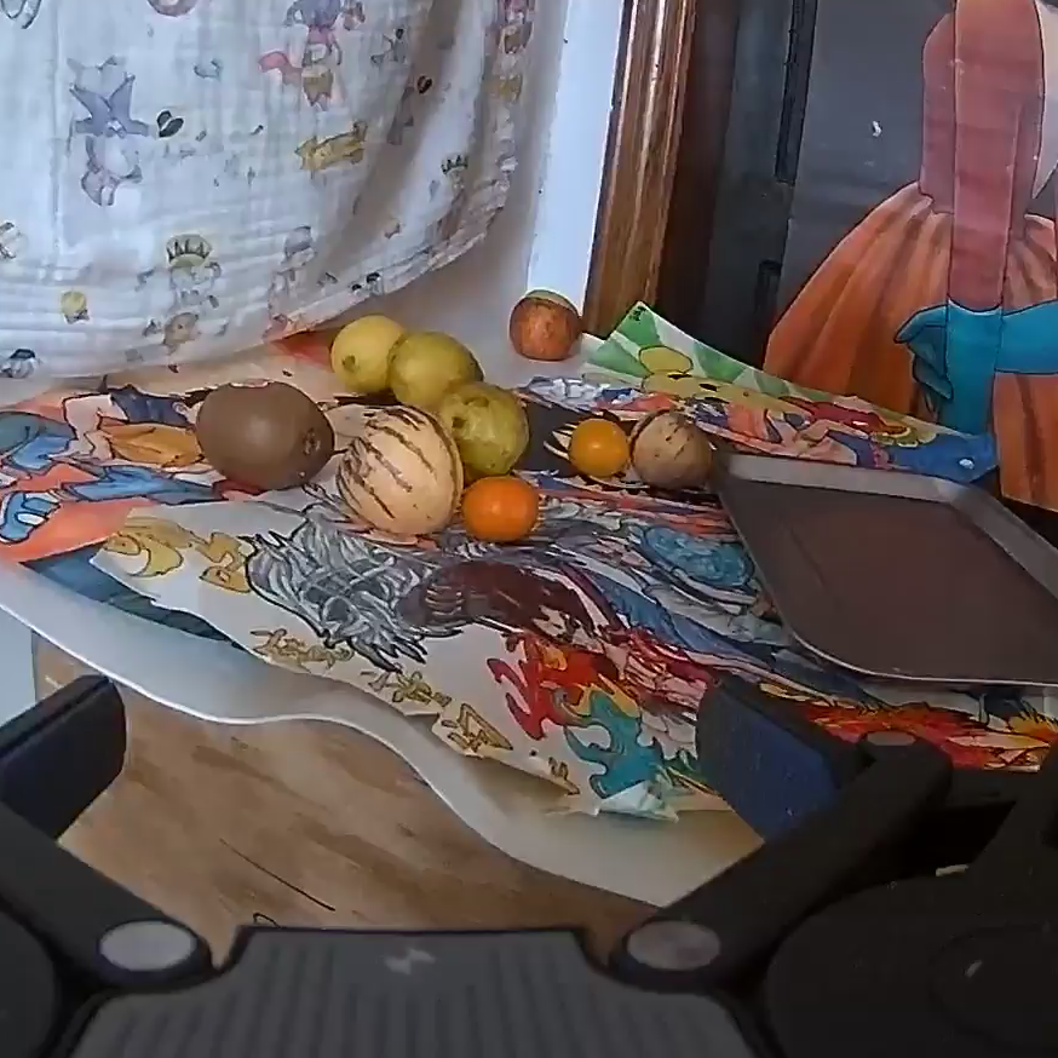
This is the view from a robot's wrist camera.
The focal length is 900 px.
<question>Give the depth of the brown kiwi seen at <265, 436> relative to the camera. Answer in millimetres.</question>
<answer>approx. 387 mm</answer>
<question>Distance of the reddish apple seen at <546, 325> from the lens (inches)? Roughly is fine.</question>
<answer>approx. 32 in</answer>
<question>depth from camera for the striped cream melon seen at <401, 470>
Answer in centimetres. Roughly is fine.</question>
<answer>approx. 36 cm</answer>
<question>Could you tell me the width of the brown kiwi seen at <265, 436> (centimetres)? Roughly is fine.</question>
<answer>approx. 6 cm</answer>
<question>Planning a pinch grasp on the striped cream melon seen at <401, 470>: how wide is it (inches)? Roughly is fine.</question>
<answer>approx. 2 in</answer>
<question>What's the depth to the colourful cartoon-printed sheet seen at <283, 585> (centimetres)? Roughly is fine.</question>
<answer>approx. 29 cm</answer>
